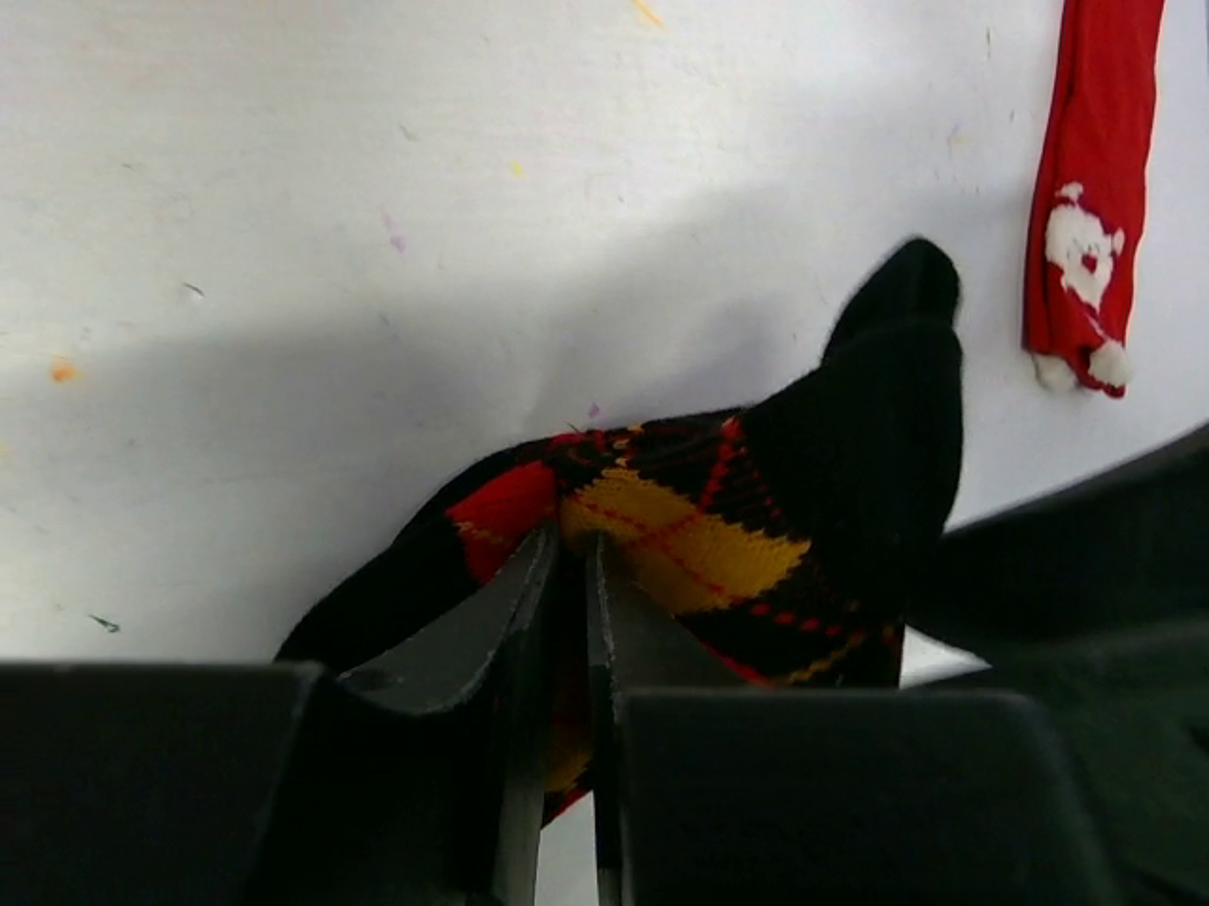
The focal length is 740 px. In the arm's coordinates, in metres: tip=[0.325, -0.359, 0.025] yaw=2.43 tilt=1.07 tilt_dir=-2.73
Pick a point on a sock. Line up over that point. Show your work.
Sock: at (1089, 197)
Spot straight below the gripper: (572, 545)
Error right in the image ≈ 0.243 m
Error up in the image ≈ 0.128 m
Image right, in the arm's axes = (cos(yaw), sin(yaw)) = (cos(2.43), sin(2.43)) = (-0.757, 0.653)
Image up, in the arm's axes = (-sin(yaw), cos(yaw)) = (-0.653, -0.757)
Move = error right · image right + error up · image up = 0.243 · (-0.757, 0.653) + 0.128 · (-0.653, -0.757) = (-0.268, 0.062) m
Target = tip + move = (0.325, -0.359) + (-0.268, 0.062) = (0.057, -0.297) m
Length of the move = √((-0.268)² + 0.062²) = 0.275 m
Lined up before moving (within 0.02 m)? 0.275 ≥ 0.02, so no
